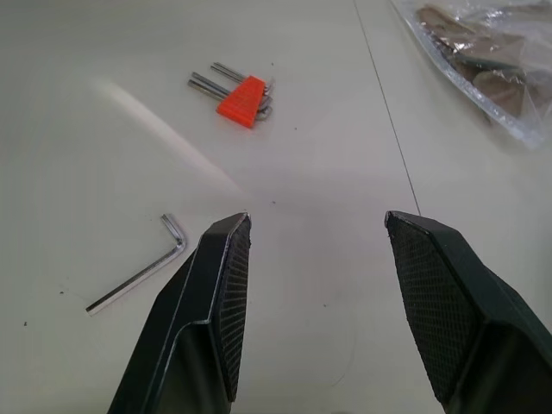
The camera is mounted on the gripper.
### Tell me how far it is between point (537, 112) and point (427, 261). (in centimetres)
41.9 centimetres

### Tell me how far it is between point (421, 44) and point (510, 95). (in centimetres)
11.5 centimetres

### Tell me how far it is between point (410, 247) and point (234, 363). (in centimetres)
5.0 centimetres

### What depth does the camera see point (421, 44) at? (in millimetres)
403 millimetres

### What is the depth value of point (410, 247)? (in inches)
3.3 inches

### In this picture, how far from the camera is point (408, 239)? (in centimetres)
8.6 centimetres

